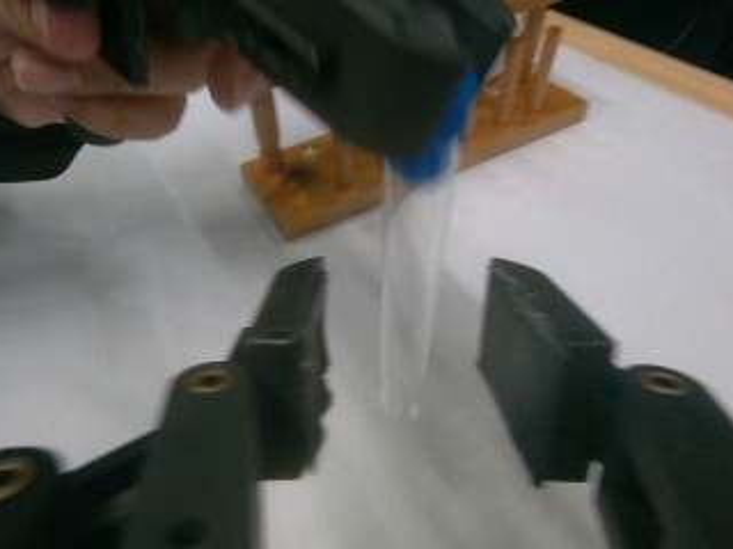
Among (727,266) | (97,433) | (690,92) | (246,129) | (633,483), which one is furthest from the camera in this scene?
(690,92)

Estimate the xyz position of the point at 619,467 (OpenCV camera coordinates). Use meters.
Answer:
(0.035, 0.027, 0.069)

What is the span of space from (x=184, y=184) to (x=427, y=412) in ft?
0.72

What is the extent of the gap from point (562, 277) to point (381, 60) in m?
0.21

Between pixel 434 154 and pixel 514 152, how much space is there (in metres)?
0.28

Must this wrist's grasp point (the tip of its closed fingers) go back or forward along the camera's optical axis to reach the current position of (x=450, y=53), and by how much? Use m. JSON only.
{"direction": "back", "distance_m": 0.037}

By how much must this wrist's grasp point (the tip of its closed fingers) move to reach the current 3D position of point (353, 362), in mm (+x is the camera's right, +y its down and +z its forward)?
(-12, 34, 117)

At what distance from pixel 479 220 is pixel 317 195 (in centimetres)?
9.6

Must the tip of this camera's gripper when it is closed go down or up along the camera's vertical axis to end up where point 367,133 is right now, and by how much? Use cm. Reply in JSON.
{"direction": "up", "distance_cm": 3.0}

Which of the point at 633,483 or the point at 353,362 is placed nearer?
the point at 633,483

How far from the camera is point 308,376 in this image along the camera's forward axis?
0.257 ft

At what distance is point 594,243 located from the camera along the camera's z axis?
0.28 meters

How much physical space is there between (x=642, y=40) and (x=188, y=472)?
1606 mm

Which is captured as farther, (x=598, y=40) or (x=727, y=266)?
(x=598, y=40)

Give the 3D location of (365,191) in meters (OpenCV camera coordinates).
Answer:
(-0.001, -0.049, 0.293)

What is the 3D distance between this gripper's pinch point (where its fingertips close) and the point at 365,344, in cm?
12.7

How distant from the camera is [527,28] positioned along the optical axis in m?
0.33

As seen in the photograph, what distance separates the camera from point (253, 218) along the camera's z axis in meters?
0.30

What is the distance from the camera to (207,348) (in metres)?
0.24

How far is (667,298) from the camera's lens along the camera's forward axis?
0.822 feet

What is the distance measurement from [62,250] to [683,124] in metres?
0.42

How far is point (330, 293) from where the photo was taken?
25.8 cm

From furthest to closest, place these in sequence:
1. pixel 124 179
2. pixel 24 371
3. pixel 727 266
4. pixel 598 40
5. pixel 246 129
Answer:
pixel 598 40 → pixel 246 129 → pixel 124 179 → pixel 727 266 → pixel 24 371

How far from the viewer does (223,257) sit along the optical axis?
278 mm

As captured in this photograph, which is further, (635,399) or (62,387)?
(62,387)

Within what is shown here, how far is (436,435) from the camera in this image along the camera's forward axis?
20.4 cm

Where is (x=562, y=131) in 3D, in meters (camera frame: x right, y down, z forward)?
(0.140, -0.102, 0.357)
